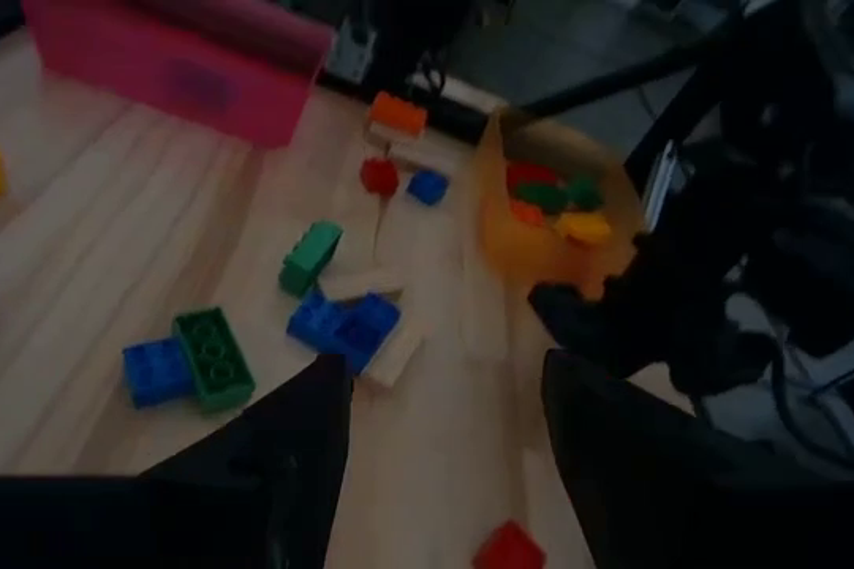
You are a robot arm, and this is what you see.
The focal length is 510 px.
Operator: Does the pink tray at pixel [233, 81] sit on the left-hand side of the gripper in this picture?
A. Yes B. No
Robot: A. Yes
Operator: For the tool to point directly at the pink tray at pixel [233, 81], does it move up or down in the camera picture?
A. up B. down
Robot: A. up
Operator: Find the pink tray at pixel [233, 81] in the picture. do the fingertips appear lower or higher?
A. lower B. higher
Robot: A. lower
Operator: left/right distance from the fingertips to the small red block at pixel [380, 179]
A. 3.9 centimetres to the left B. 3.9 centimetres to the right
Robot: A. 3.9 centimetres to the left
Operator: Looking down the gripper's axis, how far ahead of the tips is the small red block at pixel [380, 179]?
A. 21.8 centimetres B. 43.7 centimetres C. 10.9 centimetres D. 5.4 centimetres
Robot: B. 43.7 centimetres
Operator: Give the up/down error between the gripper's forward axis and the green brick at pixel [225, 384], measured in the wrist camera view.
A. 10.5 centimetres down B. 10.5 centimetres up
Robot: A. 10.5 centimetres down
